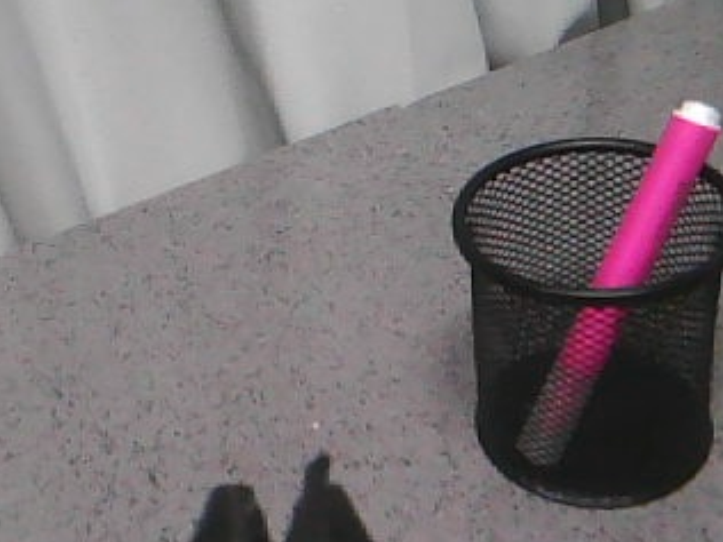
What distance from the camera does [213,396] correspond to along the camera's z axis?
1.474ft

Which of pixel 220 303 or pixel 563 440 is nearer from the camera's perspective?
pixel 563 440

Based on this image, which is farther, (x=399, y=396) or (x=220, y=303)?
(x=220, y=303)

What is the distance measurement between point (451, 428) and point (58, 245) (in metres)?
0.23

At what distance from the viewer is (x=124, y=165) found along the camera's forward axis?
0.56 meters

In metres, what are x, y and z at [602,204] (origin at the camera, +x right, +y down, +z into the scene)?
(0.082, -0.023, 0.393)

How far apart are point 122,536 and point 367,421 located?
0.10 m

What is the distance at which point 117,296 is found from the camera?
1.671 feet

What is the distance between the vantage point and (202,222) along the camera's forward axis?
1.806 ft

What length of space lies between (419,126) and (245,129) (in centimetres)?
9.3

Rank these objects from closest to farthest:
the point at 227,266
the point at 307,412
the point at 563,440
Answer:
the point at 563,440, the point at 307,412, the point at 227,266

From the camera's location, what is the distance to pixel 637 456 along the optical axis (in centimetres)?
37.8

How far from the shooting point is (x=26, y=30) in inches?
19.85

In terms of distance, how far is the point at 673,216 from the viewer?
14.28 inches

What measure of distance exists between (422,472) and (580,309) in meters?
0.10

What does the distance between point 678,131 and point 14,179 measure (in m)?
0.33

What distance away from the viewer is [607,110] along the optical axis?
1.942 feet

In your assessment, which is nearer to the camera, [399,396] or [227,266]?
[399,396]

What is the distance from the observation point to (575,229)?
401 mm

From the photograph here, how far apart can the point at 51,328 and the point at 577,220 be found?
23.7 cm

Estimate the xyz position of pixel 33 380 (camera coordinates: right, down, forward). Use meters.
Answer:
(-0.138, 0.046, 0.467)

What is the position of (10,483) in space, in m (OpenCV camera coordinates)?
(-0.133, 0.081, 0.421)

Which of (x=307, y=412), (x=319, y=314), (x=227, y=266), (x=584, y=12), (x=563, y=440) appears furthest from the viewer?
(x=584, y=12)
